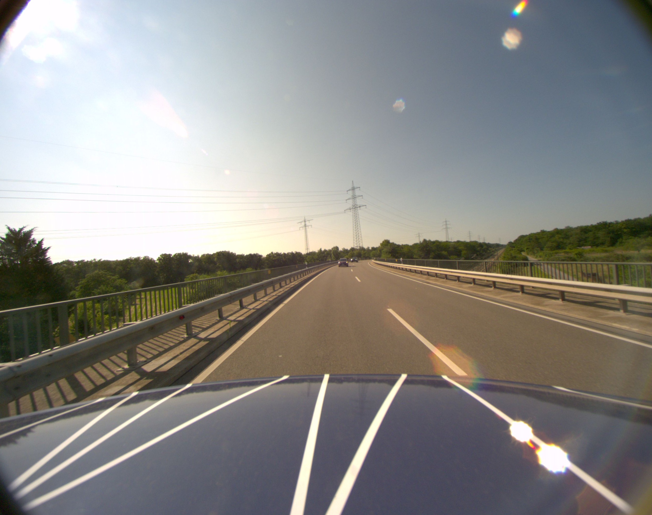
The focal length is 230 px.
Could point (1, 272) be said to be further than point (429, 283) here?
Yes

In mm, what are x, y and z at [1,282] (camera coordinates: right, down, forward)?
(-29214, 2028, 20535)

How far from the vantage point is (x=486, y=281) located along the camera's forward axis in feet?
29.3

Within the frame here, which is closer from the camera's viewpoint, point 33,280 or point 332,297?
point 332,297

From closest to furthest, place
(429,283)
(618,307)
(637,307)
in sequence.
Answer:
(637,307) → (618,307) → (429,283)

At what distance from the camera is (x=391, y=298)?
8965mm

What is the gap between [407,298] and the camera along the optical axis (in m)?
8.81

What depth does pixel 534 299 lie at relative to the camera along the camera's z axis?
290 inches

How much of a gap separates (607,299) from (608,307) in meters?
1.42

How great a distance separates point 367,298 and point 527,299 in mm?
5243

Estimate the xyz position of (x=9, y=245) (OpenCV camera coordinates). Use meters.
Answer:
(-30.53, -1.43, 21.96)

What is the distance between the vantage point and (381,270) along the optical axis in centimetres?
2502

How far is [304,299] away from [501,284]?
723 centimetres

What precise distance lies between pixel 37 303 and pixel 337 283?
29.2 m

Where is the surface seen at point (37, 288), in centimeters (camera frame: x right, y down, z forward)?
(-2768, 272, 2186)

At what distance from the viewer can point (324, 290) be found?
11792mm

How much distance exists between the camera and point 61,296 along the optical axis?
2337cm

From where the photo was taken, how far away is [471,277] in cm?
996

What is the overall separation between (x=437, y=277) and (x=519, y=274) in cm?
610

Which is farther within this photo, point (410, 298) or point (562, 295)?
point (410, 298)

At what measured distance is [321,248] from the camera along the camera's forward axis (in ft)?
217

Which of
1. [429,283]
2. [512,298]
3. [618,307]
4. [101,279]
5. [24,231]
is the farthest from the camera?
[101,279]

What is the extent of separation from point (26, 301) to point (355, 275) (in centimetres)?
3038
